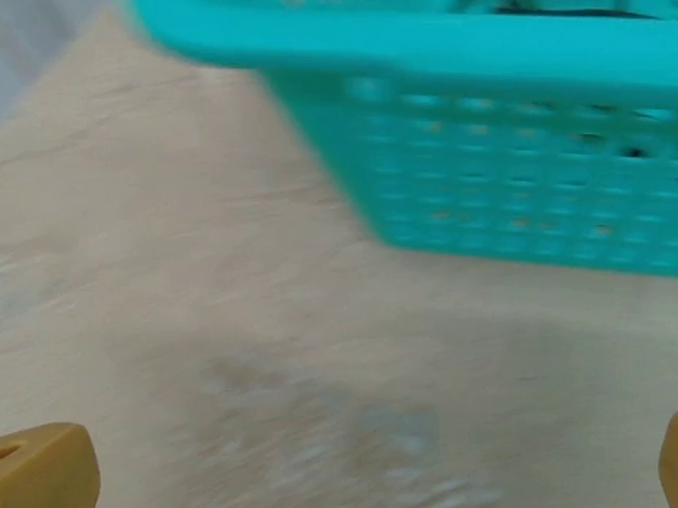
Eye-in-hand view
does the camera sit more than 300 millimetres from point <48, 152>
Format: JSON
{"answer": false}
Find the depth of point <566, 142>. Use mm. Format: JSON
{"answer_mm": 114}
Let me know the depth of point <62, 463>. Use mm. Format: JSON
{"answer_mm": 89}
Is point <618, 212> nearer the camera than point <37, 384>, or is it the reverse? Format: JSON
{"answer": "point <618, 212>"}
